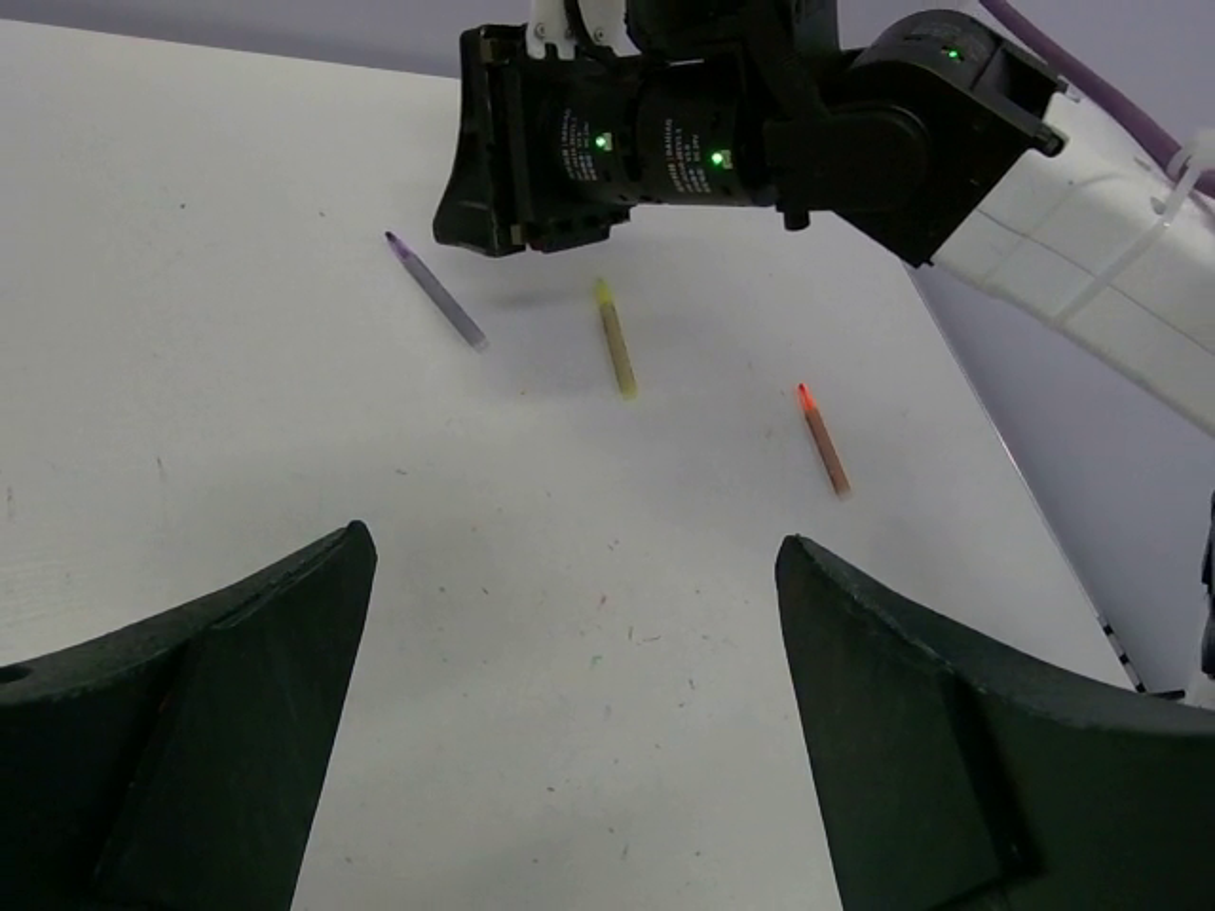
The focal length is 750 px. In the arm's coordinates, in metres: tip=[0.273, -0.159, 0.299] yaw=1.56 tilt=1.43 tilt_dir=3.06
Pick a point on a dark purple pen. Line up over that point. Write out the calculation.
Dark purple pen: at (411, 260)
Where the gripper would land: (337, 751)
Gap right in the image ~ -0.012 m (measured in the arm's xy plane; from this camera angle, the point appears right of the landing spot)
Gap up in the image ~ 0.316 m
Image right, in the arm's axes = (cos(yaw), sin(yaw)) = (cos(1.56), sin(1.56)) = (0.011, 1.000)
Image up, in the arm's axes = (-sin(yaw), cos(yaw)) = (-1.000, 0.011)
Move = gap right * image right + gap up * image up = -0.012 * (0.011, 1.000) + 0.316 * (-1.000, 0.011) = (-0.316, -0.009) m
Target = tip + move = (0.273, -0.159) + (-0.316, -0.009) = (-0.043, -0.168) m
Distance to move = sqrt((-0.316)**2 + (-0.009)**2) = 0.316 m
Lined up before moving (within 0.02 m)? 0.316 >= 0.02, so no
